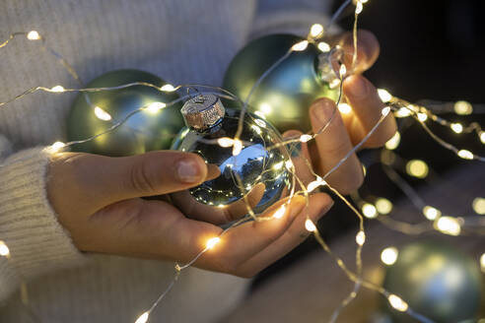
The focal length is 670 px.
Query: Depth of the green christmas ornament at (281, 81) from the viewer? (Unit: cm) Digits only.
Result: 39.1
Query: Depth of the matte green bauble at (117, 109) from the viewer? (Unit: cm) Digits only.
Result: 37.2
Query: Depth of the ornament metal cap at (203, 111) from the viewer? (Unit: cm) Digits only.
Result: 33.4
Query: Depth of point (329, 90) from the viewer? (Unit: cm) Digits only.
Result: 40.0
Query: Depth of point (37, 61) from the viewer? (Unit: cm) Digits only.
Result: 40.1
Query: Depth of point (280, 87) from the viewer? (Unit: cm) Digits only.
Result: 39.1
